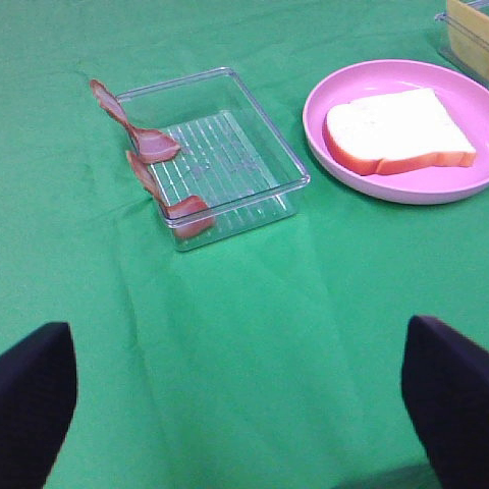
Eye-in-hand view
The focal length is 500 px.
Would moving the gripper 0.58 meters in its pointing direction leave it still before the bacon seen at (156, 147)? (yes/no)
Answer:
No
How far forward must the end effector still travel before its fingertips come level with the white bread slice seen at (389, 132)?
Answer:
39.9 centimeters
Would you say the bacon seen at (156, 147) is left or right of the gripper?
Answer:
Left
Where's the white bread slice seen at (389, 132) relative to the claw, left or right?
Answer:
Right
